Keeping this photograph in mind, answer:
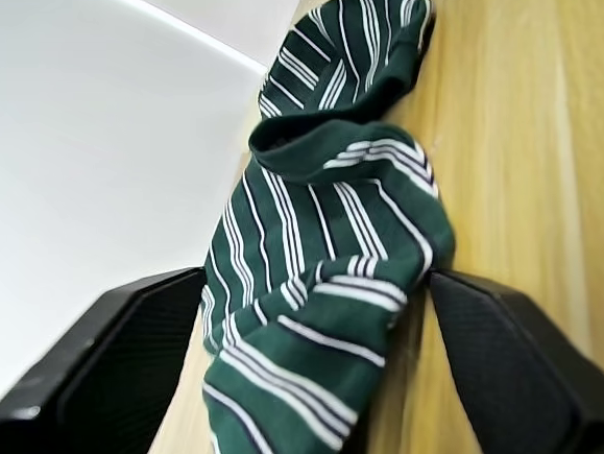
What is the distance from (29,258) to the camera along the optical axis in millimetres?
612

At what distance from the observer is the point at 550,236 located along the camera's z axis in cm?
8.6

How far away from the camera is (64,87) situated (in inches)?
28.67

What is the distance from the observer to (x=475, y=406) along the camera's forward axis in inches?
2.80

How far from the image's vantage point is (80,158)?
0.705 metres

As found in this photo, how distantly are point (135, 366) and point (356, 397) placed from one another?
0.073 meters

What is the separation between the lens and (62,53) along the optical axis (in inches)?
29.34

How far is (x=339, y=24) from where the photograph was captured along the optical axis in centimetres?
20.7

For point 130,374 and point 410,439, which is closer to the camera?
point 130,374

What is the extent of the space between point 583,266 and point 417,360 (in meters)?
0.058

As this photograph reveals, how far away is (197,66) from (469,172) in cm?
94.4

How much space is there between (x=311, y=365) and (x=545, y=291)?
0.252 feet

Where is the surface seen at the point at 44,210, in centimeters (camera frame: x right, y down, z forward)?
(-51.3, -3.3, 64.7)

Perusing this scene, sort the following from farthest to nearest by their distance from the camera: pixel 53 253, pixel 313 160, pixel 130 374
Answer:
1. pixel 53 253
2. pixel 313 160
3. pixel 130 374

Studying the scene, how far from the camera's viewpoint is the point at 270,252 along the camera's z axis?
195 millimetres

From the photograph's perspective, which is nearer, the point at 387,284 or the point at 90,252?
the point at 387,284

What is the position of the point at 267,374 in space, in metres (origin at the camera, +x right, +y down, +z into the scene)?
(-0.013, 0.057, 0.121)

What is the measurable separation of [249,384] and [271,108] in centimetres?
20.2

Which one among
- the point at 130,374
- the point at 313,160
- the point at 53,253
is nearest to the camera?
the point at 130,374

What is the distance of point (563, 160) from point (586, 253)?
0.029 m

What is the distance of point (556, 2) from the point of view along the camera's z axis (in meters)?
0.108

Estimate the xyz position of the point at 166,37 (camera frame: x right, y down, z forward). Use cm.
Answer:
(-35.8, -50.2, 87.0)

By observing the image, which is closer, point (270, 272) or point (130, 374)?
point (130, 374)
